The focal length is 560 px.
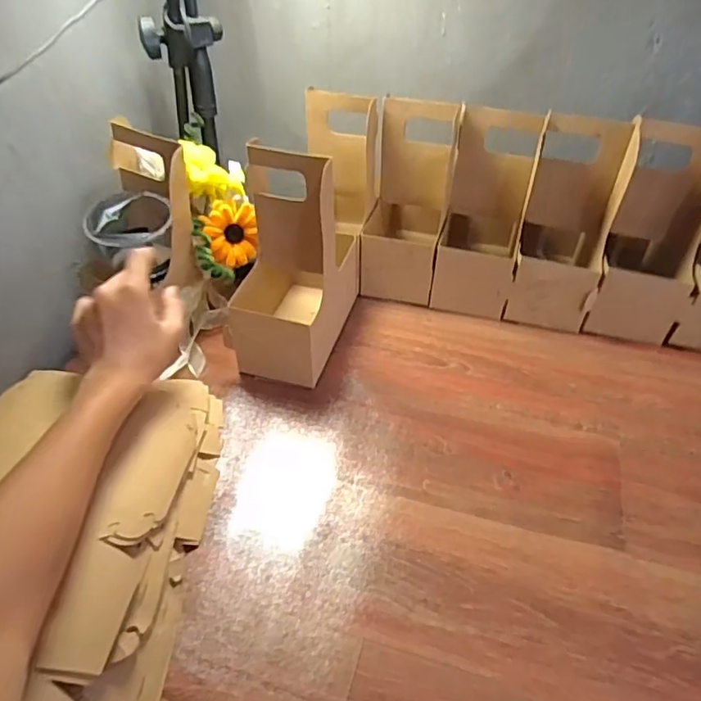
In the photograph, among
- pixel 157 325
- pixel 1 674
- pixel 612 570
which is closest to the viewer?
pixel 1 674

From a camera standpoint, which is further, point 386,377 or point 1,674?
point 386,377

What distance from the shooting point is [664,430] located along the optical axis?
565mm

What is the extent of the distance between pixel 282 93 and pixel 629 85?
44.9 cm

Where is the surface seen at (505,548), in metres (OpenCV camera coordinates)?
(0.132, 0.168, 0.471)

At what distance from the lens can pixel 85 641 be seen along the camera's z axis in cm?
35.6

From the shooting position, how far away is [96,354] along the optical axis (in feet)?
1.592

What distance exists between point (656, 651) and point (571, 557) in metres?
0.083

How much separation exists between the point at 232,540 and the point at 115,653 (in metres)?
0.123

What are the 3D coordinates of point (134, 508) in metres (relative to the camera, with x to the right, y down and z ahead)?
(-0.169, 0.124, 0.436)

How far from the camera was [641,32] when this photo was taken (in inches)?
24.95

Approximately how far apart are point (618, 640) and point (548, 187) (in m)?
0.491

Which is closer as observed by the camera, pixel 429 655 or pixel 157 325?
pixel 429 655

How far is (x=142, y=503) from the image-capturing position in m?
0.442

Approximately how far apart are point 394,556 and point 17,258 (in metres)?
0.465

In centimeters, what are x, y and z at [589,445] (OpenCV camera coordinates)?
(23.6, 9.4, 55.0)

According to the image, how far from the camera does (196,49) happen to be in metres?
0.650

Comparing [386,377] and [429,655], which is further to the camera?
[386,377]

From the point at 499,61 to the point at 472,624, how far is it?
24.73 inches

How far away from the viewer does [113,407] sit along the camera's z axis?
17.47 inches

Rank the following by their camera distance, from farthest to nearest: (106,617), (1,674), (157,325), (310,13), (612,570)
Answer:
(310,13) → (157,325) → (612,570) → (106,617) → (1,674)

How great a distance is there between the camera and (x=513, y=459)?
1.760 ft

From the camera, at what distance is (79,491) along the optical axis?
15.28 inches
